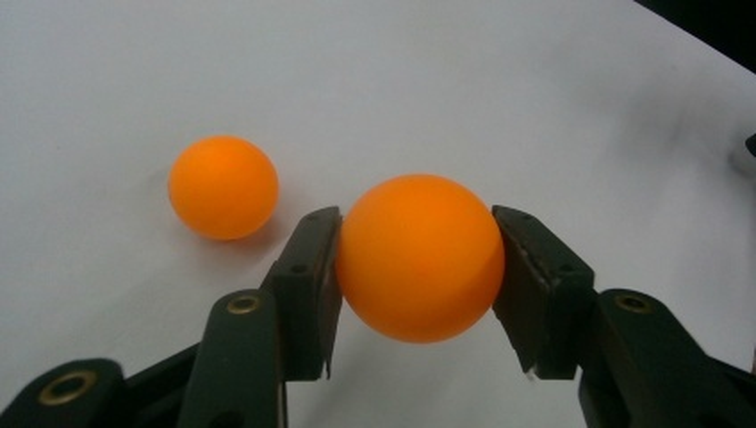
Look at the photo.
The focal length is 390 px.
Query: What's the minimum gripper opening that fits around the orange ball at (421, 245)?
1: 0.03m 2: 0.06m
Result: 1
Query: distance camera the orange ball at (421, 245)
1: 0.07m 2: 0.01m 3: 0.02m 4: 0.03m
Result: 1
